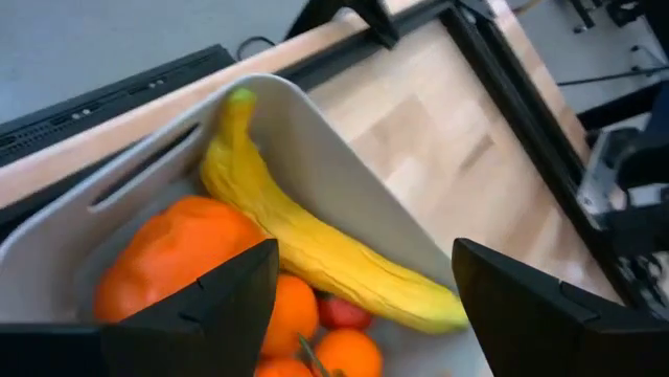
1. Along the camera's axes (x right, y down, z forward), how many inches is the curved yellow plastic banana from the gripper's fingertips in x, in y, and in z? Make each value positive if it lies on that axis's positive side of the fingertips.
-0.4, 0.9, 3.2
